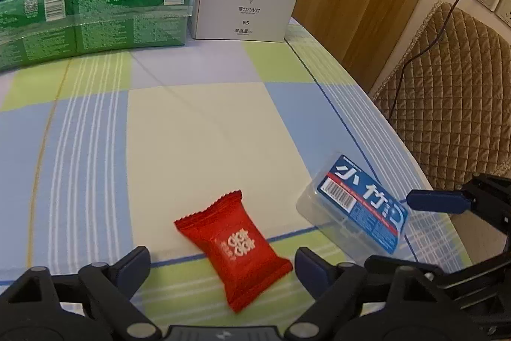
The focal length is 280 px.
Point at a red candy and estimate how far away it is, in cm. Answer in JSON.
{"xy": [235, 249], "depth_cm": 15.8}
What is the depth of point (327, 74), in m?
0.330
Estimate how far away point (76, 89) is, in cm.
23.8
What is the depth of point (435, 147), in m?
0.546
